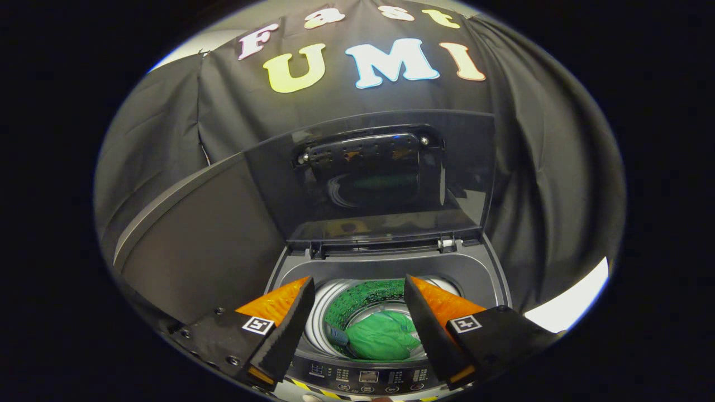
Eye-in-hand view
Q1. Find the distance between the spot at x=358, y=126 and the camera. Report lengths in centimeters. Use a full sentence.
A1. In this image, the depth of the spot at x=358, y=126 is roughly 19.7 cm.

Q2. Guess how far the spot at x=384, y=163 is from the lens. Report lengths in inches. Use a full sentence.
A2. The distance between the lens and the spot at x=384, y=163 is 8.7 in.

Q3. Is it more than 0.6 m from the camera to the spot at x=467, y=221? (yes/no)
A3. no

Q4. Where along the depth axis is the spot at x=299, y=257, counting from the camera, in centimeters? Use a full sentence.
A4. The camera is separated from the spot at x=299, y=257 by 33.1 cm.

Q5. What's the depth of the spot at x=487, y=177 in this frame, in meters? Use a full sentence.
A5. The spot at x=487, y=177 appears at a camera distance of 0.212 m.

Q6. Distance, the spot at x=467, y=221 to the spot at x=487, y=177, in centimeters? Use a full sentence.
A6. As the crow flies, the spot at x=467, y=221 to the spot at x=487, y=177 is 8.8 cm.

